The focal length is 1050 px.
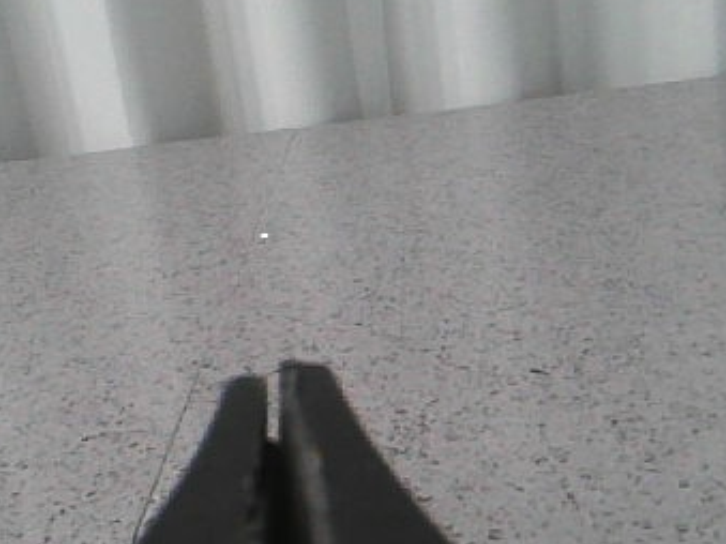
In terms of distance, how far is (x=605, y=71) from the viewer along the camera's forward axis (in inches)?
28.14

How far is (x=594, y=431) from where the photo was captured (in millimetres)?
336

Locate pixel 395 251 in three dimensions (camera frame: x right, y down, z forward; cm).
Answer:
(1.5, -0.9, 48.7)

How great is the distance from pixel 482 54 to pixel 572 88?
0.239 feet

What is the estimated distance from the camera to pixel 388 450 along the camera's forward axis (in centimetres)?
33.8

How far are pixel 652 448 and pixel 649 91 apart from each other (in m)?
0.40

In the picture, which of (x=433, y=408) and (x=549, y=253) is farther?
(x=549, y=253)

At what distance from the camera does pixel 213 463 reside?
0.09 metres

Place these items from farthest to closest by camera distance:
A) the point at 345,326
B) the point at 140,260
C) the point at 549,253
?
the point at 140,260 → the point at 549,253 → the point at 345,326

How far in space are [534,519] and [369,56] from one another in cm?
46.7

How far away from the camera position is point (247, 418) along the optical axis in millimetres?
102

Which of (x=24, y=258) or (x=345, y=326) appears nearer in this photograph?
(x=345, y=326)

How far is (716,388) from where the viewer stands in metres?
0.35

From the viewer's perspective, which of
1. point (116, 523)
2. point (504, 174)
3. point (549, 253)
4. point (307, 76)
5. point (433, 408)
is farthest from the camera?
point (307, 76)

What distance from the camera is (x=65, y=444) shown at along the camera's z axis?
363 mm

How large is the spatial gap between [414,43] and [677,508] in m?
0.46

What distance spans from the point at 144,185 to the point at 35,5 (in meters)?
0.18

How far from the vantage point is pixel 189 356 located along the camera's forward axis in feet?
1.36

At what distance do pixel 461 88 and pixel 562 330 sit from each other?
13.22 inches

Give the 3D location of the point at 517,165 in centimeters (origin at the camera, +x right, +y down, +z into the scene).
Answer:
(8.3, -5.8, 57.9)

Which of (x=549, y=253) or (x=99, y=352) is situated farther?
(x=549, y=253)

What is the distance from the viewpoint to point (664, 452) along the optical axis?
0.32 metres

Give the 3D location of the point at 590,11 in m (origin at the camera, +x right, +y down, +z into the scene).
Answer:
(0.149, -0.172, 0.700)
